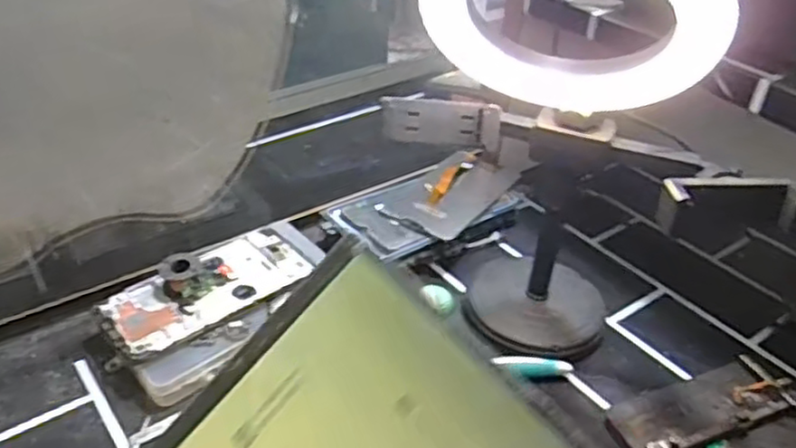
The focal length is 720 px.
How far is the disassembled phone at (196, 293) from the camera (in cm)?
52.9
